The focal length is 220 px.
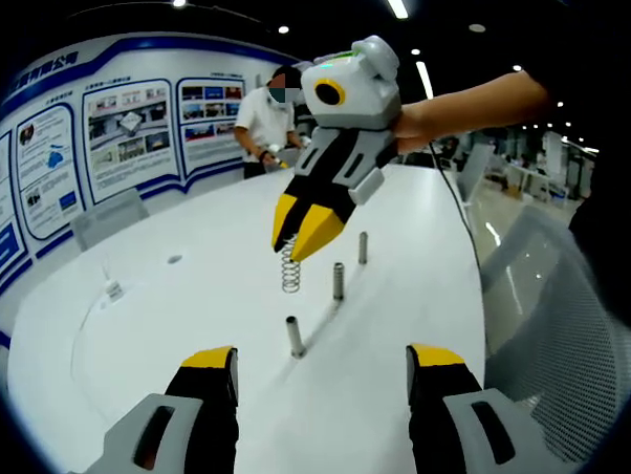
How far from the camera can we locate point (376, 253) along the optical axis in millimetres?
418

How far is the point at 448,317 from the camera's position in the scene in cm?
25.1

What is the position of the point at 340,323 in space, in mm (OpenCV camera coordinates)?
(31, 110, 267)

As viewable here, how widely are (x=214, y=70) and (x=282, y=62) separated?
1.327 m

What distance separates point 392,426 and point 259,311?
0.225 m

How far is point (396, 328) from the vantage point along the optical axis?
0.815 feet

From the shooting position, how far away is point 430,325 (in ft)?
0.800

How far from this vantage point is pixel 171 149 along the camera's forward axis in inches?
68.34

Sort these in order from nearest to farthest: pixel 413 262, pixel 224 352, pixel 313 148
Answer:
pixel 224 352
pixel 313 148
pixel 413 262

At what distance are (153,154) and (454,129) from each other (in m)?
2.280

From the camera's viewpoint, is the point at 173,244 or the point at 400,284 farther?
the point at 173,244

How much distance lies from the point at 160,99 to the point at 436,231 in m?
2.408

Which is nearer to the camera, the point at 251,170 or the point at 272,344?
the point at 272,344

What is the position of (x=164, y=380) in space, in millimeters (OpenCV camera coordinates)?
(-181, 168, 176)

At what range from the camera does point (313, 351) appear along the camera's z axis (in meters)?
0.230

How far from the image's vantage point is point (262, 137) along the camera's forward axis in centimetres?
137.9

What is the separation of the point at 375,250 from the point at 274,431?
359 mm

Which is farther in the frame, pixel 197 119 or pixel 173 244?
pixel 197 119

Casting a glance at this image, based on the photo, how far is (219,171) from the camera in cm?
232.6

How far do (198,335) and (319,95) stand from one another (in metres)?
0.309

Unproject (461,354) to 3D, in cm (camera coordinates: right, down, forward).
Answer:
(17.2, 13.7, 19.2)

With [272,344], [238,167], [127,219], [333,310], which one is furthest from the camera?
[238,167]

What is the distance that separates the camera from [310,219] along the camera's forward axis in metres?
0.166
